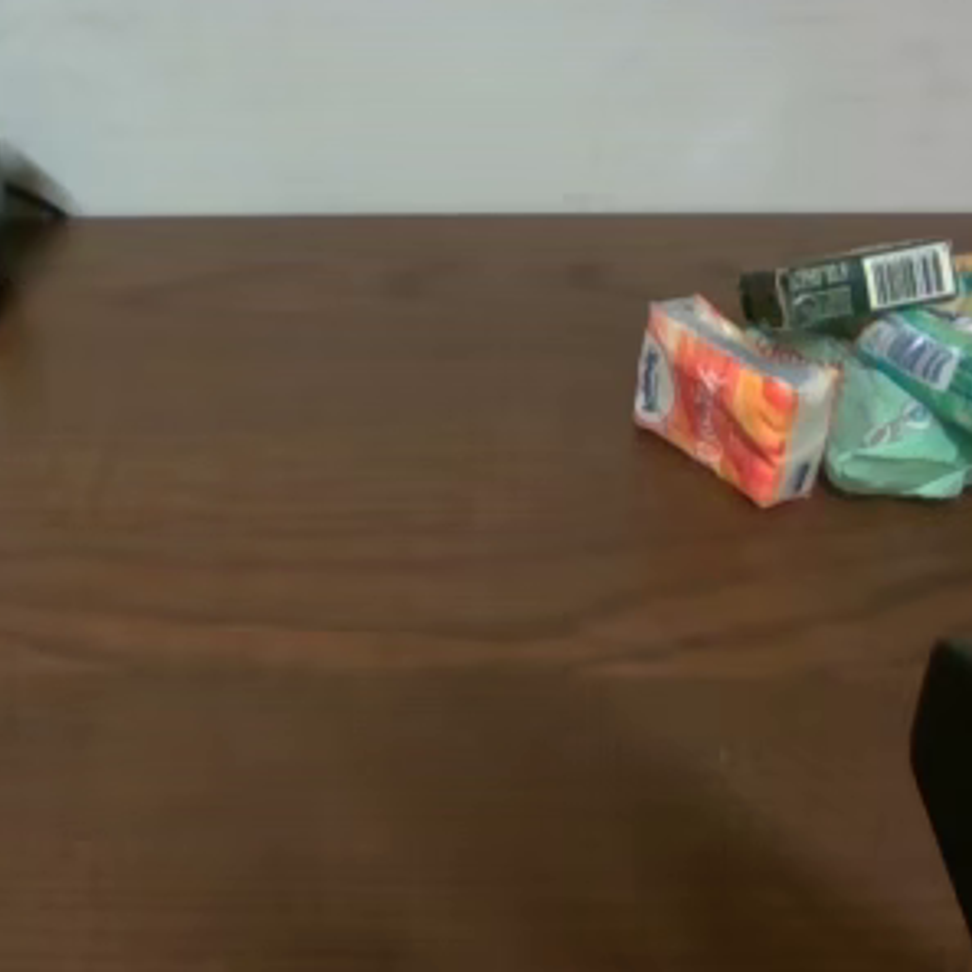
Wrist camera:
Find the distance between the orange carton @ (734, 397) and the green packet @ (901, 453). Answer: 62 mm or so.
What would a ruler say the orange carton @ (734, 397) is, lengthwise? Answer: I'd put the orange carton @ (734, 397) at 72 mm.
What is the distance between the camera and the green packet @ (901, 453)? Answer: It's roughly 368 mm from the lens.
